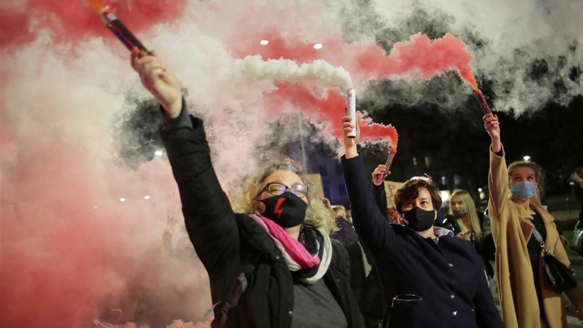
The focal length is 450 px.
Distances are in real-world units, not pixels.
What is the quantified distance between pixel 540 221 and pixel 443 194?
1525cm

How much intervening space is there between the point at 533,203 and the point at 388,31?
245cm

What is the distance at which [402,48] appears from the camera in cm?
507

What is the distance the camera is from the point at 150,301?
4.92 metres

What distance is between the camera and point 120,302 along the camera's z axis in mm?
4539

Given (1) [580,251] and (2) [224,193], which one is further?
(1) [580,251]

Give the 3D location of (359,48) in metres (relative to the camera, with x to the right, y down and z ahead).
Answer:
(0.76, -1.30, 5.02)

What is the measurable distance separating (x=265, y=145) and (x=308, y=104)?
2.42 ft

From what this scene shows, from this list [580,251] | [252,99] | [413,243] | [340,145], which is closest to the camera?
[413,243]

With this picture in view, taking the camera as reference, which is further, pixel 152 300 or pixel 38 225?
pixel 152 300

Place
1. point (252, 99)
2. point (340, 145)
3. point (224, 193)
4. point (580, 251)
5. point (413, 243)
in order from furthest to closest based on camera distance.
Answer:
1. point (340, 145)
2. point (252, 99)
3. point (580, 251)
4. point (413, 243)
5. point (224, 193)

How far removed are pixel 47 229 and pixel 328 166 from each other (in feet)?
86.4

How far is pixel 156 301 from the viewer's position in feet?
16.3

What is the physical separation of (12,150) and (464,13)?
16.5 feet

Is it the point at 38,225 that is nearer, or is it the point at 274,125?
the point at 38,225

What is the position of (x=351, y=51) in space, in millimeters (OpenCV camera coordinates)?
(671, -1254, 5000)

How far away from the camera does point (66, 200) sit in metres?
4.21

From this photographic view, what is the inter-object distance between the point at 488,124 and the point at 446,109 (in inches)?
152

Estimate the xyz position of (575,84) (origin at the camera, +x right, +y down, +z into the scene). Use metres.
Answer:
(3.78, -1.05, 5.96)

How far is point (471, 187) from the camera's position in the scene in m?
17.2

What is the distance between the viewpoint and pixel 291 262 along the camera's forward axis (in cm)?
219

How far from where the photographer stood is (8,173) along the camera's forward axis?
394cm

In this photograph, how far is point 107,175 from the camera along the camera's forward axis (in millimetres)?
4520
